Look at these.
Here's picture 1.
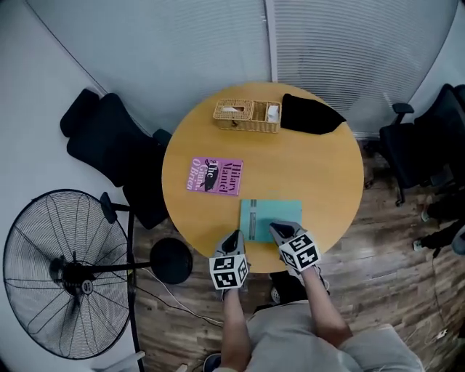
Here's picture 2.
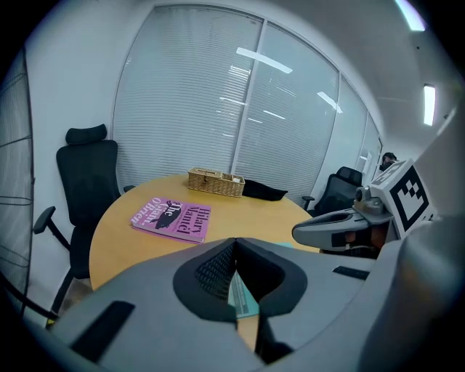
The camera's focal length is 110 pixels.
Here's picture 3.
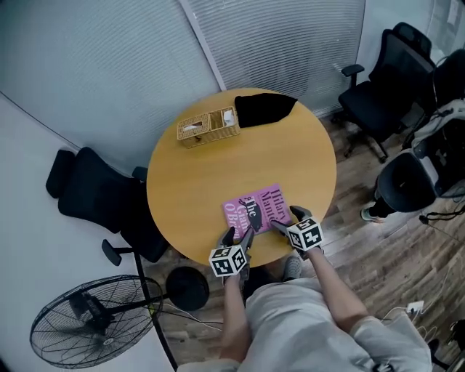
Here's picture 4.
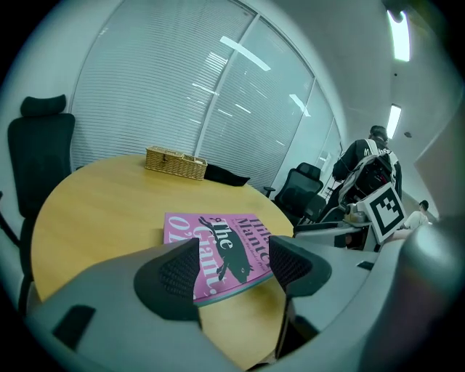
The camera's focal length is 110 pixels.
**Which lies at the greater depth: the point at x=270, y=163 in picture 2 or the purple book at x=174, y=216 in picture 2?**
point at x=270, y=163 in picture 2

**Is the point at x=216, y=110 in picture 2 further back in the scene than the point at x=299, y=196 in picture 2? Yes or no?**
No.

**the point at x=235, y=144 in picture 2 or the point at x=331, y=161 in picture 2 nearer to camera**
point at x=235, y=144 in picture 2

